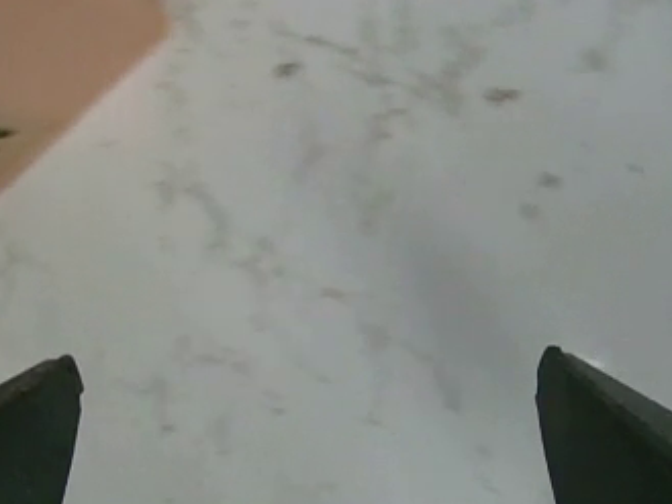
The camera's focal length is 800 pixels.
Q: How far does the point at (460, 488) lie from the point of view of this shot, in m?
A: 0.281 m
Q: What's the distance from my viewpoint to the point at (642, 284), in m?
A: 0.258 m
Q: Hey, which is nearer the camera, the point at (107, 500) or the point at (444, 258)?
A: the point at (444, 258)
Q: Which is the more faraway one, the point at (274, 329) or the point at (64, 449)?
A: the point at (274, 329)
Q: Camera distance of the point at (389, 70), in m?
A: 0.296 m
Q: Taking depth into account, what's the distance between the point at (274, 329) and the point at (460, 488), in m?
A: 0.092 m
